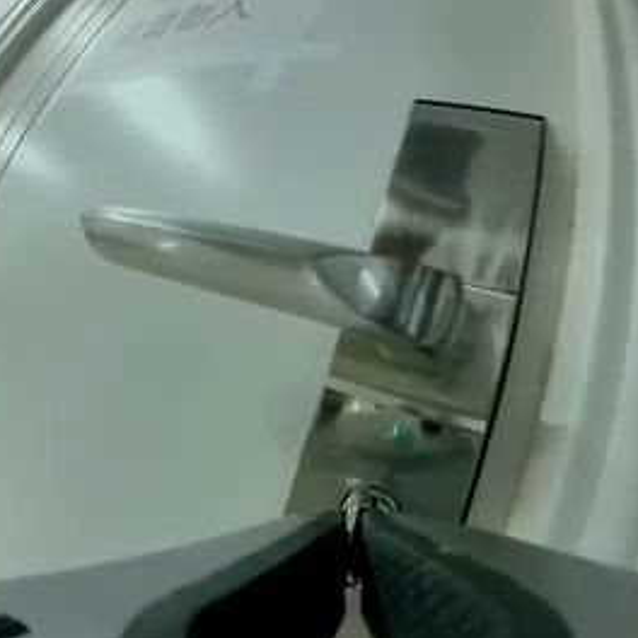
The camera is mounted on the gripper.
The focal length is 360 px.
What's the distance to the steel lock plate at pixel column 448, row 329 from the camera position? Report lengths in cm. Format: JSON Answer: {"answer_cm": 9.2}
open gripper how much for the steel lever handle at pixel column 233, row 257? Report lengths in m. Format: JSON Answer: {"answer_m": 0.020}
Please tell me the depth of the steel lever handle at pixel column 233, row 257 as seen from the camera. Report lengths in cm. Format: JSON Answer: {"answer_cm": 9.7}
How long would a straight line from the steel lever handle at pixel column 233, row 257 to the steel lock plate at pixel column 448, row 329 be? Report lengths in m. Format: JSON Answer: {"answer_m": 0.061}
